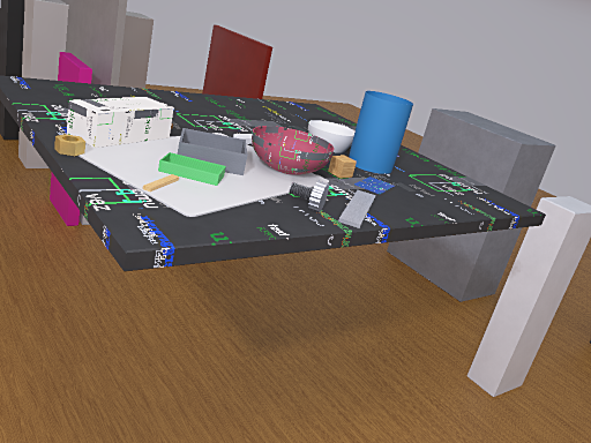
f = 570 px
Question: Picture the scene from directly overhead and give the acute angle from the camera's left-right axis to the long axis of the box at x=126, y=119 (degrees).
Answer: 58 deg.

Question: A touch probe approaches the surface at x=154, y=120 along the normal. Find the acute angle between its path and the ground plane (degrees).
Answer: 0 deg.

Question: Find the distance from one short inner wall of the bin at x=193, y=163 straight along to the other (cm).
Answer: 9.1 cm.

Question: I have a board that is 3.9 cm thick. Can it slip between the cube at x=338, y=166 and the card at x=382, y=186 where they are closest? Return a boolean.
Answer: False

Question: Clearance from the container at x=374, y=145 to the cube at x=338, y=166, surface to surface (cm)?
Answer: 7.0 cm.

